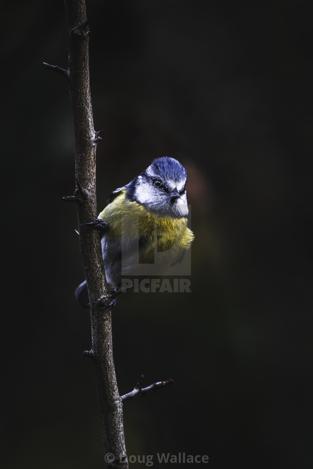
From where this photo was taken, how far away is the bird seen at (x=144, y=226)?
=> 0.224 meters.
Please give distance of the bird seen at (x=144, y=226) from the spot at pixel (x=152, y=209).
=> 0.010 meters.
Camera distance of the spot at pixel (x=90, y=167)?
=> 0.185 meters.
